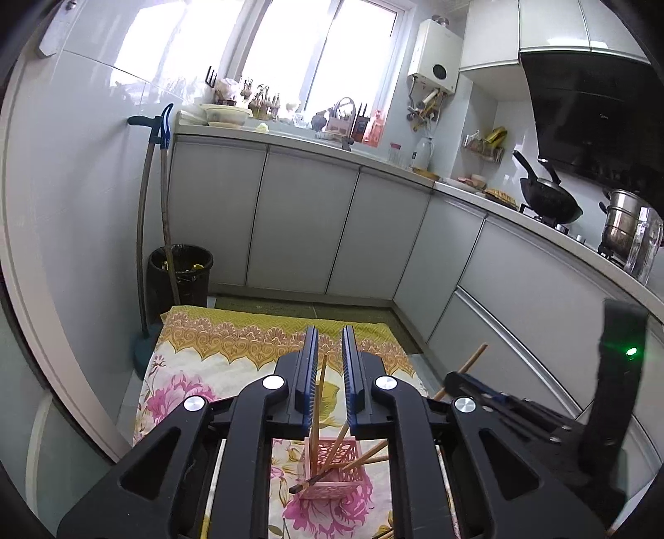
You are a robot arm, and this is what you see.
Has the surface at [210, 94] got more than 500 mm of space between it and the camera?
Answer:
Yep
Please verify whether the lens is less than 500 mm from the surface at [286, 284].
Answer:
Nope
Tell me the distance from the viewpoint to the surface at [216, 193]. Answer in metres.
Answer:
0.942 m
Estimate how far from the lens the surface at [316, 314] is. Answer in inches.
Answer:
49.6 in
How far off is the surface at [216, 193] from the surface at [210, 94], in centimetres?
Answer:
72.0 cm
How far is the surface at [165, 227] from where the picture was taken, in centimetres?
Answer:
56.5 cm
